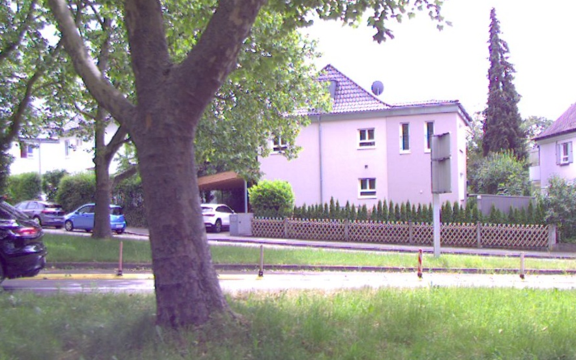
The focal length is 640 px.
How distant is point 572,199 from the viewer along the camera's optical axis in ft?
103

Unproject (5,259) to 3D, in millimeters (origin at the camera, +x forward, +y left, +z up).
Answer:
(9744, 4330, -1169)

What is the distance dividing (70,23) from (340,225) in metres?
27.4

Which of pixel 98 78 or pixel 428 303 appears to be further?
pixel 428 303

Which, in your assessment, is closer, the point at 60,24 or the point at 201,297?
the point at 201,297

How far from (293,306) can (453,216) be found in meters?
26.4

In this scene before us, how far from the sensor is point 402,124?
42.6 m

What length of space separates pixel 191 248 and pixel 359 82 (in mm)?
34018

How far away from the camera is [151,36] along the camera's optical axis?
613 cm

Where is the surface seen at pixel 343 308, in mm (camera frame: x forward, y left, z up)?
(7305, -629, -1411)

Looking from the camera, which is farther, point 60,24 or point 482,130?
point 482,130

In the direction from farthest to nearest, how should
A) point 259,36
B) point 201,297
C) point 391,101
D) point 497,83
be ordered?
1. point 497,83
2. point 391,101
3. point 259,36
4. point 201,297

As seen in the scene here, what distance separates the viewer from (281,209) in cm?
3496

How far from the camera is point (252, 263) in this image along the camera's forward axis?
16.7m

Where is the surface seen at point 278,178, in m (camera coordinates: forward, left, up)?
(35.71, 0.50, 0.08)

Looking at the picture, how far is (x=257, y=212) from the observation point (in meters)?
35.2

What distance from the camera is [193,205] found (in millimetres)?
6181

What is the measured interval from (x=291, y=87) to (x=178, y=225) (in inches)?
552

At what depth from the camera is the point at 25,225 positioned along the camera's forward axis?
974cm

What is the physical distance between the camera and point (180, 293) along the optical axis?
6.02 meters

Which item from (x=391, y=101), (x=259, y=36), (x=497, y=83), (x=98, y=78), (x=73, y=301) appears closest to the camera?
(x=98, y=78)

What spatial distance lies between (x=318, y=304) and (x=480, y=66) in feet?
135

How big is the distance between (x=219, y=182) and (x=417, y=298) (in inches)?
1424
